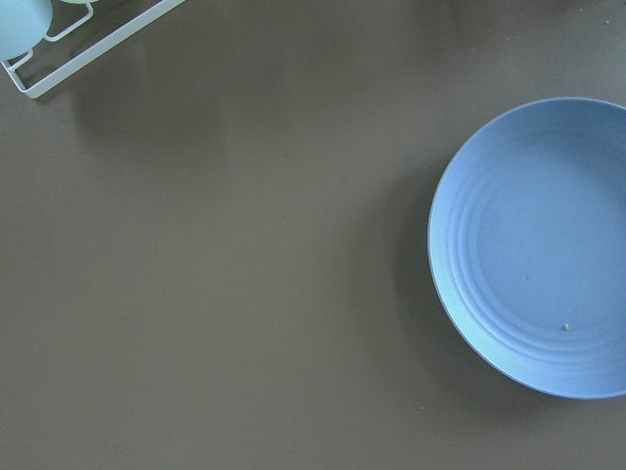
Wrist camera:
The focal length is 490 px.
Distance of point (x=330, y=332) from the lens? Maybe 37.8 centimetres.
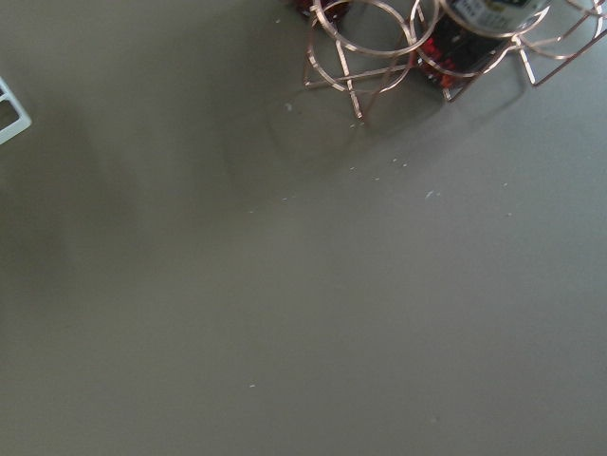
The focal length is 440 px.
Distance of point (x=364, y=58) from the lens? Maybe 41.3 centimetres.
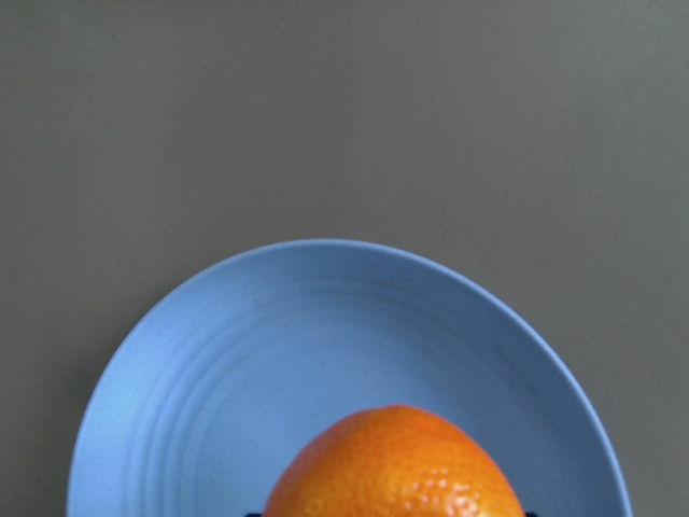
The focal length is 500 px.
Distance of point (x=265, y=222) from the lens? Maybe 24.8 centimetres.
